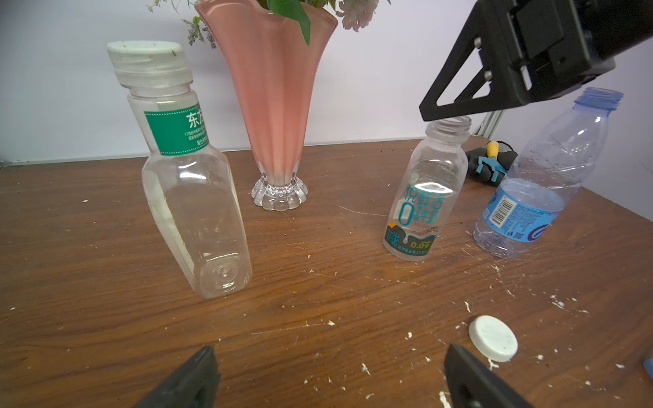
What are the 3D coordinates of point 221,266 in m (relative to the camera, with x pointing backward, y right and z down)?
(-0.233, -0.107, 0.042)

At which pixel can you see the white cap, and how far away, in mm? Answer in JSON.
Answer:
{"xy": [493, 338], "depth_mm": 227}

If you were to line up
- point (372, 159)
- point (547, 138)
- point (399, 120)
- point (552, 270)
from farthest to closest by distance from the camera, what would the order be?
point (399, 120) > point (372, 159) > point (552, 270) > point (547, 138)

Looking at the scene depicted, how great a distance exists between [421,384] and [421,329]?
4.9 centimetres

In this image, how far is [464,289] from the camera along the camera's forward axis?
0.280 m

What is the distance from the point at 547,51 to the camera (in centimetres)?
13.2

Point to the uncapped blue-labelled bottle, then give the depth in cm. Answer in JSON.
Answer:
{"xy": [529, 198], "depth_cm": 26.8}

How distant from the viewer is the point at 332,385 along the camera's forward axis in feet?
0.632

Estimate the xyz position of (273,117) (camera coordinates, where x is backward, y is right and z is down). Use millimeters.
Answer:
(-279, -66, -119)

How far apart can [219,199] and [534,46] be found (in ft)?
0.762

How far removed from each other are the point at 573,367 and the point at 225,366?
1.087 ft

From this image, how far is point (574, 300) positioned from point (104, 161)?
75.4cm

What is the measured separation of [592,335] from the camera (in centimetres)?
25.1

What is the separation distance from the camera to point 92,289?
233 mm

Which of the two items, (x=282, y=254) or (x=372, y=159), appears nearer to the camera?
(x=282, y=254)

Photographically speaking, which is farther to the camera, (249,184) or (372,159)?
(372,159)

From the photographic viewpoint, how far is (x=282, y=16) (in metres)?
0.204

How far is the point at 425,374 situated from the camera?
205 millimetres

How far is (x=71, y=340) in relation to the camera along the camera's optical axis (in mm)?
197
